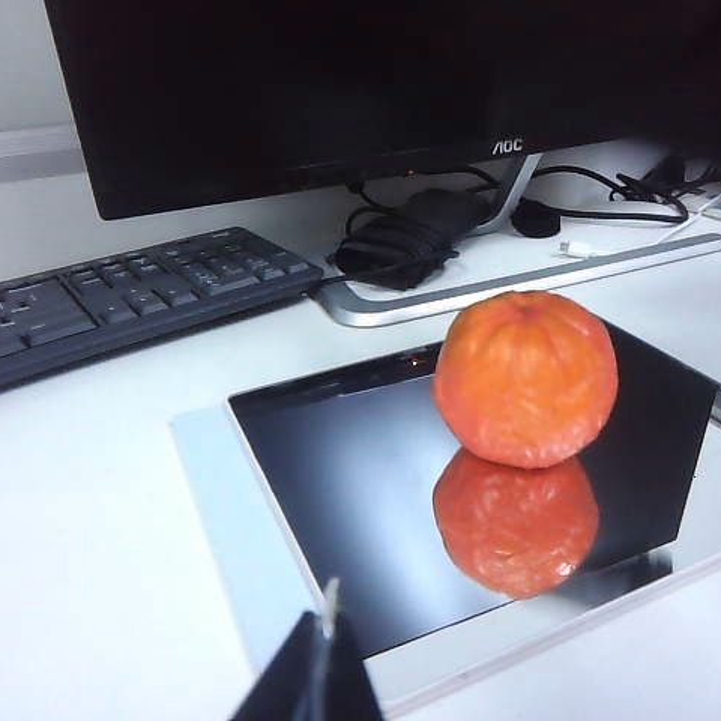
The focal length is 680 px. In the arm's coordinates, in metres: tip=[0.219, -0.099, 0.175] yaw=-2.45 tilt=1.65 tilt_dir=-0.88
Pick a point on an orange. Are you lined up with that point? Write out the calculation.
Orange: pixel (526, 379)
Where the gripper would land, going straight down: below the image
Error right in the image ≈ 0.056 m
Error up in the image ≈ 0.165 m
Image right, in the arm's axes = (cos(yaw), sin(yaw)) = (cos(-2.45), sin(-2.45)) = (-0.770, -0.638)
Image up, in the arm's axes = (-sin(yaw), cos(yaw)) = (0.638, -0.770)
Move = error right × image right + error up × image up = 0.056 × (-0.770, -0.638) + 0.165 × (0.638, -0.770) = (0.062, -0.163) m
Goal = tip + move = (0.219, -0.099) + (0.062, -0.163) = (0.281, -0.262) m
Distance to move = √(0.062² + (-0.163)²) = 0.174 m
Lined up (within 0.02 m)? 0.174 ≥ 0.02, so no
